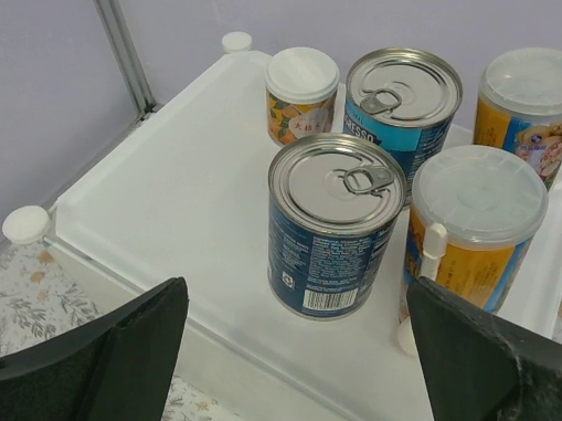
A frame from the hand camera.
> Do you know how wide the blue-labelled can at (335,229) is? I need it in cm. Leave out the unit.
7.8
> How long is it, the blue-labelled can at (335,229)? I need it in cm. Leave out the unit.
13.4
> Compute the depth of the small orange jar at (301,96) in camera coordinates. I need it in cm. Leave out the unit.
36.8
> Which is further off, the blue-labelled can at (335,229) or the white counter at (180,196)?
white counter
